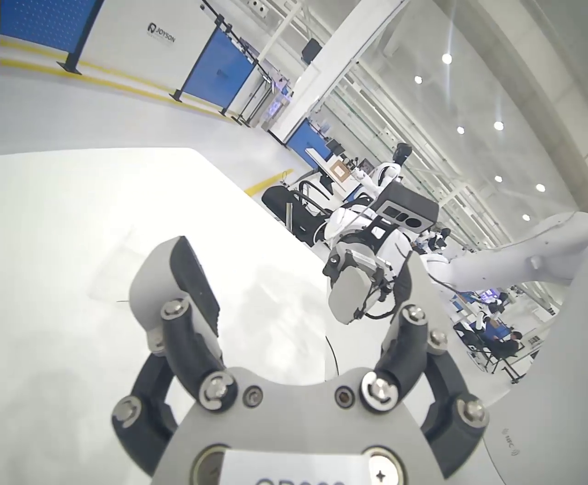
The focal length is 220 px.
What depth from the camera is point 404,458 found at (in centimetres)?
4.8

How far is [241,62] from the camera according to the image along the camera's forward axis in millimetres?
3105

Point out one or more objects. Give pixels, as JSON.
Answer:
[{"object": "tie", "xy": [334, 355]}]

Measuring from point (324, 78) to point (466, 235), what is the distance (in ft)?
15.77

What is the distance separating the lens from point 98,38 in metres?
1.57

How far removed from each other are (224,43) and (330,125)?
137.03 inches

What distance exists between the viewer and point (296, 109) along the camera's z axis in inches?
182.69

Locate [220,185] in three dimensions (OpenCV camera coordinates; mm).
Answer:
(-231, -169, 643)

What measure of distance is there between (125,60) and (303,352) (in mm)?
2910

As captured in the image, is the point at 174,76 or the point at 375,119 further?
the point at 375,119

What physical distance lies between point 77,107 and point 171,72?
1425mm

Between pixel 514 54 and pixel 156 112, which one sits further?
pixel 514 54

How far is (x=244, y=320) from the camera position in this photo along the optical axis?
367mm

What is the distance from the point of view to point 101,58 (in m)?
1.70

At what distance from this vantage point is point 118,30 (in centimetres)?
162.7

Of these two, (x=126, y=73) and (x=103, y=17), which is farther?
(x=126, y=73)

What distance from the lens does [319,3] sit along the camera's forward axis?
3817 mm

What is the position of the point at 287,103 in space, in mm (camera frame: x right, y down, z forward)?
(-244, -3093, 4805)
